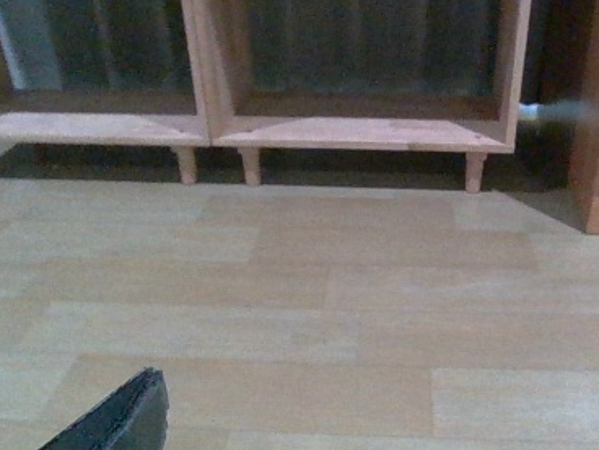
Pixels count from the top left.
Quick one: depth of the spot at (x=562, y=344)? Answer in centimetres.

87.0

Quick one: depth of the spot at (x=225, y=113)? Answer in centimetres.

133.6

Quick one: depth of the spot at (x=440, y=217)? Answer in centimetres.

116.5

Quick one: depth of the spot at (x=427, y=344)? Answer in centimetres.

89.2

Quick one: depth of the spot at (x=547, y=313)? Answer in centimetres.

92.9

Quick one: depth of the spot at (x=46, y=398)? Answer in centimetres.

84.7

